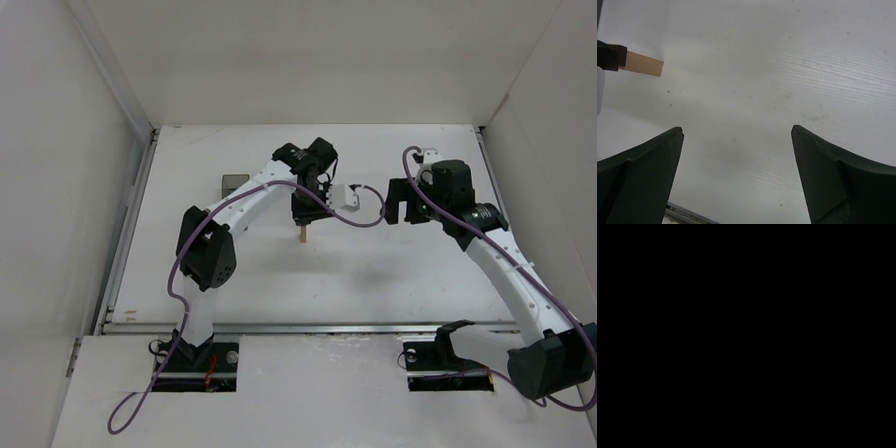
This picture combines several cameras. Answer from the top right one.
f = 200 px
[request] What about the dark block at (x=609, y=56), within 4 in of the jaw tips? Reply YES or NO.
[reply] NO
